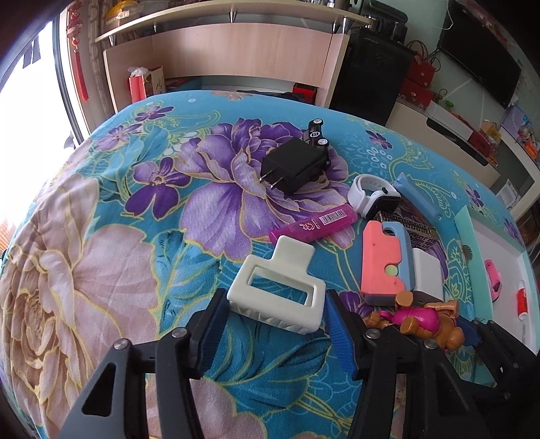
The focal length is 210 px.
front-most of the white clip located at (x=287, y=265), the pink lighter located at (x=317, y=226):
the white clip
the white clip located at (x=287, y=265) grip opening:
5.1cm
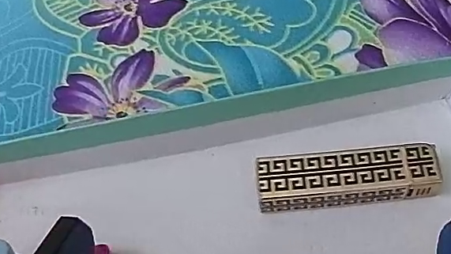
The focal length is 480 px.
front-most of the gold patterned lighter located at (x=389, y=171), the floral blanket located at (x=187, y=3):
the gold patterned lighter
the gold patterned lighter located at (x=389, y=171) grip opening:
2.4cm
